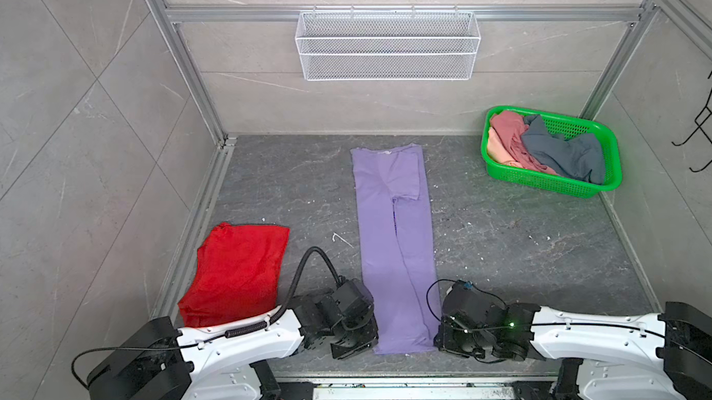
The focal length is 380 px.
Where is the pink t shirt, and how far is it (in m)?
(506, 145), 1.059 m
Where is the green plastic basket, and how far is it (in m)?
(542, 151), 1.058 m
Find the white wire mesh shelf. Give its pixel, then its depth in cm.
(330, 50), 89.5 cm
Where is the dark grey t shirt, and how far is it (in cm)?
(581, 153), 109.0 cm
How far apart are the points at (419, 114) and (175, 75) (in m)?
0.715
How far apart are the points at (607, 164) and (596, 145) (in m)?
0.062
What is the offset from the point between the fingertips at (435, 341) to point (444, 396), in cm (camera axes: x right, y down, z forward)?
0.9, 8.6, -5.4
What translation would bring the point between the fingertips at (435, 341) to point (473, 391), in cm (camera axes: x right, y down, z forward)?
7.1, 7.6, -5.3
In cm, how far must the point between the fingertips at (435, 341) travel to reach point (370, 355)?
14.6
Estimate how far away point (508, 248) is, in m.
0.974
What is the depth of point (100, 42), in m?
0.748
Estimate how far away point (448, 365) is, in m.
0.800
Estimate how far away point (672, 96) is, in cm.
87.0
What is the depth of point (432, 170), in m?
1.137
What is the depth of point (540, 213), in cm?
104.5
